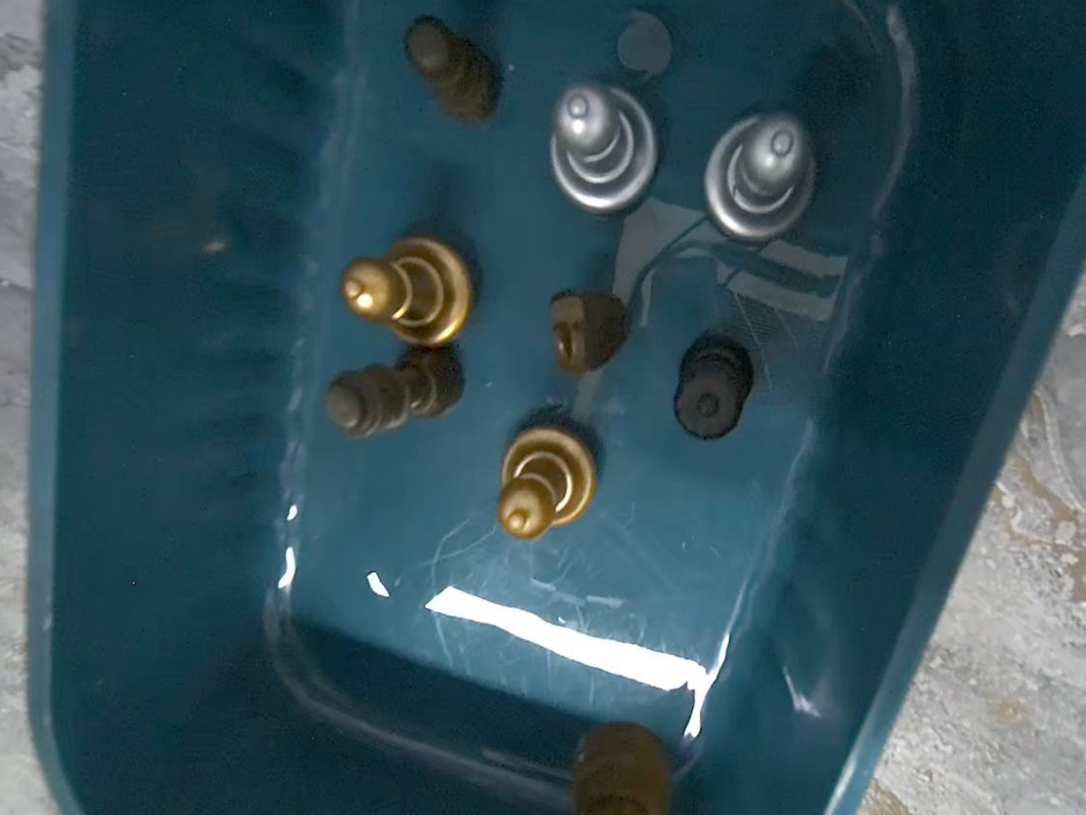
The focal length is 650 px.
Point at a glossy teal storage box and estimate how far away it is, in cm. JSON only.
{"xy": [324, 675], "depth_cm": 19.7}
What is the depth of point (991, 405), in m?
0.104
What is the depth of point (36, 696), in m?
0.133
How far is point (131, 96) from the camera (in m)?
0.115
